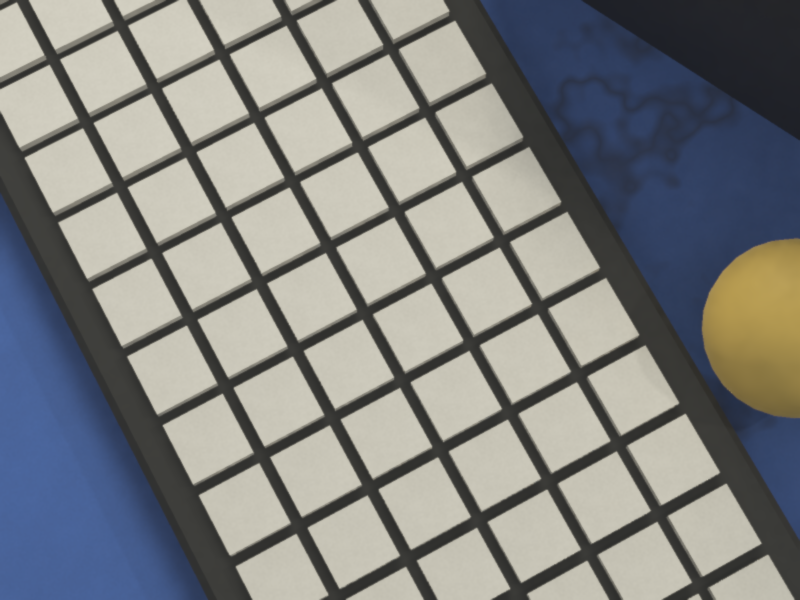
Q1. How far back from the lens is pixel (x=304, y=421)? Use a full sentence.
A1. The depth at pixel (x=304, y=421) is 41.4cm.

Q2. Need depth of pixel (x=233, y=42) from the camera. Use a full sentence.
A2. From the viewpoint of this photo, pixel (x=233, y=42) is 43.8cm away.

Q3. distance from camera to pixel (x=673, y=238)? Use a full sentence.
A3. Looking through the camera, pixel (x=673, y=238) is about 44.2cm away.

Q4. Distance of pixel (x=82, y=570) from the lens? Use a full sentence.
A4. Looking through the camera, pixel (x=82, y=570) is about 42.3cm away.

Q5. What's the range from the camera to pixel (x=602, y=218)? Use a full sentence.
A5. The z-distance from the camera to pixel (x=602, y=218) is 42.9cm.

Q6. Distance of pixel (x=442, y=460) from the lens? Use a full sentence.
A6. In camera coordinates, pixel (x=442, y=460) has a depth of 41.5cm.

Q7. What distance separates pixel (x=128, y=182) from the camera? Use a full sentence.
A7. Relative to the camera, pixel (x=128, y=182) sits at a depth of 43.1cm.

